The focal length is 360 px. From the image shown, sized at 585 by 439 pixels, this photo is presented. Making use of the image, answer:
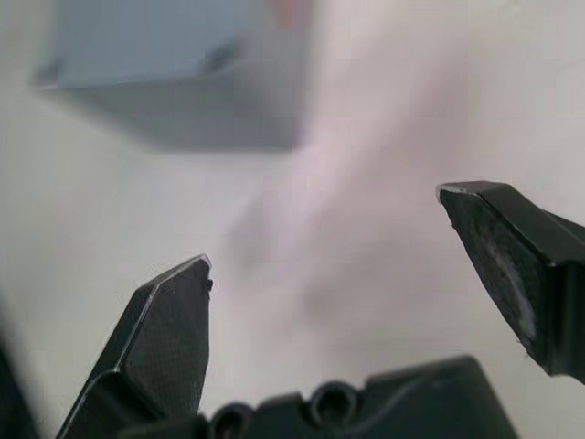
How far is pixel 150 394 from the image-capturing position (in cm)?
6.6

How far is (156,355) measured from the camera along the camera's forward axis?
7.1cm

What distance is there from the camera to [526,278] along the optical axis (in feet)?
0.22

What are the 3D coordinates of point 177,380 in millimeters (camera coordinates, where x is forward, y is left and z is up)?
(75, 25, -35)

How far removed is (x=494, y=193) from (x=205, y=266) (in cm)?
7.6

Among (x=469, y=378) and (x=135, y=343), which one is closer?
(x=469, y=378)

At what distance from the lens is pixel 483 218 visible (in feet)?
0.26

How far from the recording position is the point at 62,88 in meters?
0.11

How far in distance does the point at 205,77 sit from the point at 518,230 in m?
0.09

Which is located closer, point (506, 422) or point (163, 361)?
point (506, 422)

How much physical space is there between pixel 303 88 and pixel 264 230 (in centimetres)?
5.7

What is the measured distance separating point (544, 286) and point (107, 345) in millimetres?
80

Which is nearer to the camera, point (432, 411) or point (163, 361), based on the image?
point (432, 411)

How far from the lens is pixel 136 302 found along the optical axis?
7.5 centimetres

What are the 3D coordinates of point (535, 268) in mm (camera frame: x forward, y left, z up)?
(62, -43, -9)

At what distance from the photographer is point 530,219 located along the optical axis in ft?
0.22

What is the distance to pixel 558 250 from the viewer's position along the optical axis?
0.198ft

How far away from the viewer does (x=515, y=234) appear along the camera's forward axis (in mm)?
67

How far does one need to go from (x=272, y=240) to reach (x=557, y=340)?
8.4 centimetres

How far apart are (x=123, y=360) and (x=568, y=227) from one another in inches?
3.34

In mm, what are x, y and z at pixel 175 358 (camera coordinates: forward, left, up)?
(76, 25, -31)
